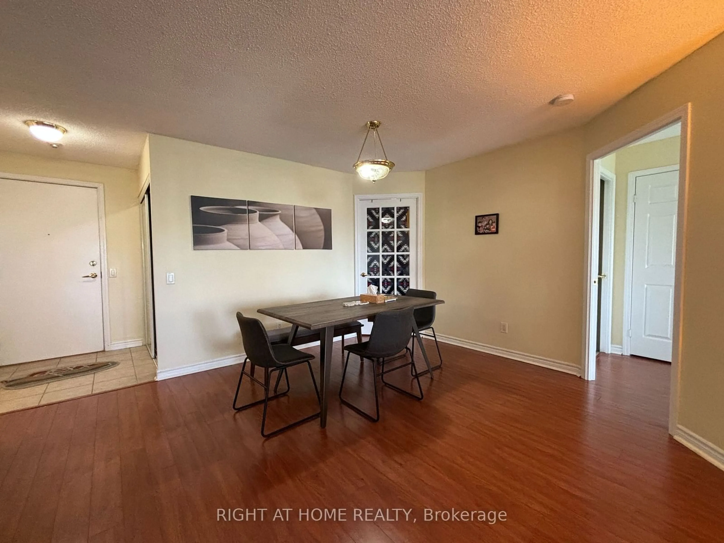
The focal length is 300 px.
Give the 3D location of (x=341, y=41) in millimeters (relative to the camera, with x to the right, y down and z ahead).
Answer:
(-113, -1283, 1702)

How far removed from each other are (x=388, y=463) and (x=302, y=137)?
2.91 metres

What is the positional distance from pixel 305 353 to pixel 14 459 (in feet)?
6.01

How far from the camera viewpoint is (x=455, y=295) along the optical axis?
13.6 feet

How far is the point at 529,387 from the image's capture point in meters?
2.79

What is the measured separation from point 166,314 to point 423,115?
10.2 ft

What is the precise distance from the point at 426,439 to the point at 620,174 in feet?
12.6

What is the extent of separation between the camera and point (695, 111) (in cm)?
187

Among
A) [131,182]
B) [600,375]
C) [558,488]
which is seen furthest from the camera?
[131,182]

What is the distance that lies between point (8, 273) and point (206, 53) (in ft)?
12.2

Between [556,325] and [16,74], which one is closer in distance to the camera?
[16,74]

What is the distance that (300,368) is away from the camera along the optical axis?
3.44 meters

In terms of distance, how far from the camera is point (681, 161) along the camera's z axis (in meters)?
1.96

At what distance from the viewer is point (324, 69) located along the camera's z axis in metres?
1.96

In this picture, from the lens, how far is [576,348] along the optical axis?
3.04 metres

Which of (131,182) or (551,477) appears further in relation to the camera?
(131,182)

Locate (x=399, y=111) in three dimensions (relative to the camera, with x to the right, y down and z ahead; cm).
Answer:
(31, -133, 254)

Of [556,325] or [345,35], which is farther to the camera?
[556,325]

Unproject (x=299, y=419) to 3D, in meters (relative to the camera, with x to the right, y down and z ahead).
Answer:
(-0.47, 1.11, 2.29)

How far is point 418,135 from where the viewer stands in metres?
3.06

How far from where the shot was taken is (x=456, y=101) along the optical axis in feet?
7.82

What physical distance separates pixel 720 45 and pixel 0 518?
4.47 metres

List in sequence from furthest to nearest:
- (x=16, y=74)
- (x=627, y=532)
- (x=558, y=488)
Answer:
(x=16, y=74) → (x=558, y=488) → (x=627, y=532)
